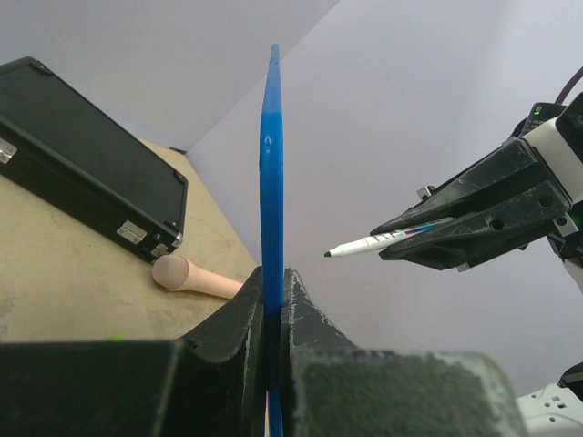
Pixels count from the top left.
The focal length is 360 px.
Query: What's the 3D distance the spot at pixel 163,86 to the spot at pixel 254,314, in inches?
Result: 30.0 inches
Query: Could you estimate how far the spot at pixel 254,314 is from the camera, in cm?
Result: 9.9 centimeters
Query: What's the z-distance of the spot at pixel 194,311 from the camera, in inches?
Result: 20.4 inches
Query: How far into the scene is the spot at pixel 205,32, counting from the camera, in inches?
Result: 27.6 inches
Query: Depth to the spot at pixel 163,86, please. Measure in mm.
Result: 742 millimeters
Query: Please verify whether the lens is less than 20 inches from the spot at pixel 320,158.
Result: no
